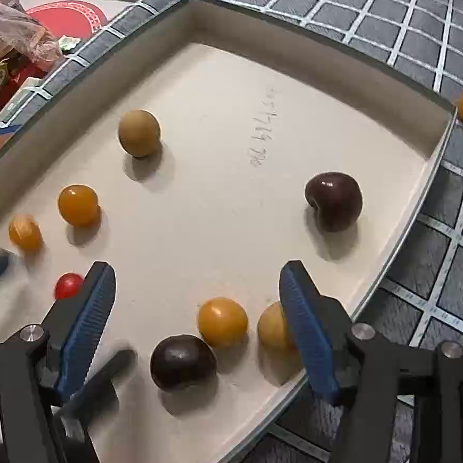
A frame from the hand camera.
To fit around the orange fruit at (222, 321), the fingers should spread 22mm.
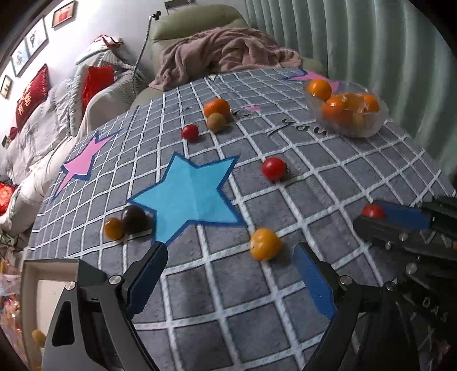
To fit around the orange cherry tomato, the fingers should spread 22mm.
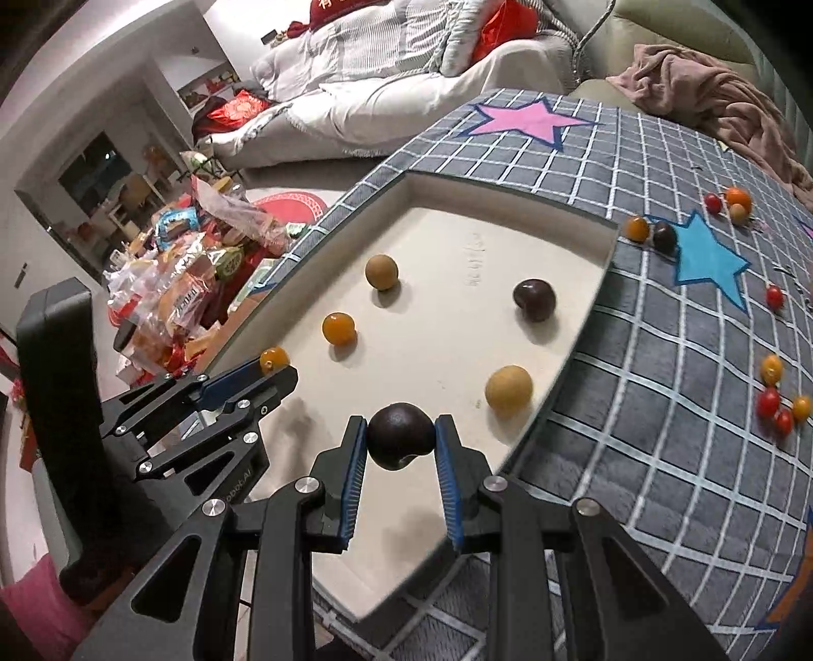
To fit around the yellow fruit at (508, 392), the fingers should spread 27mm.
